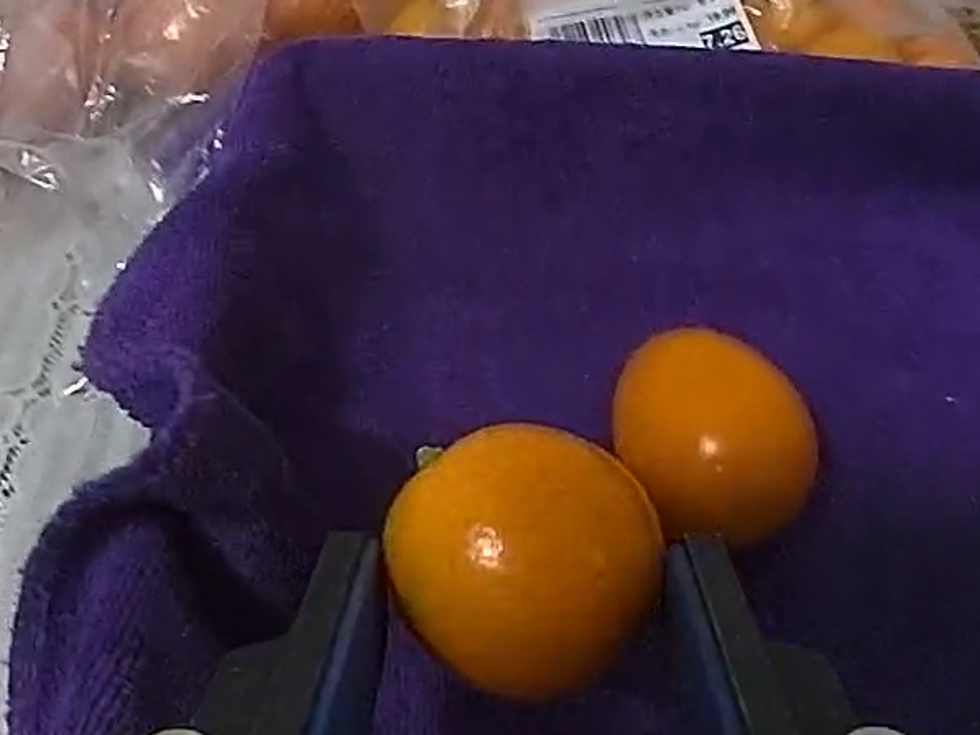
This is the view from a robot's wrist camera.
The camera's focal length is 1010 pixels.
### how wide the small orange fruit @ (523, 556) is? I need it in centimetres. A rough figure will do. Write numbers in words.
Three centimetres.

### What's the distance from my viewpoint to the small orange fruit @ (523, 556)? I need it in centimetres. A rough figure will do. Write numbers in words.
Eleven centimetres.

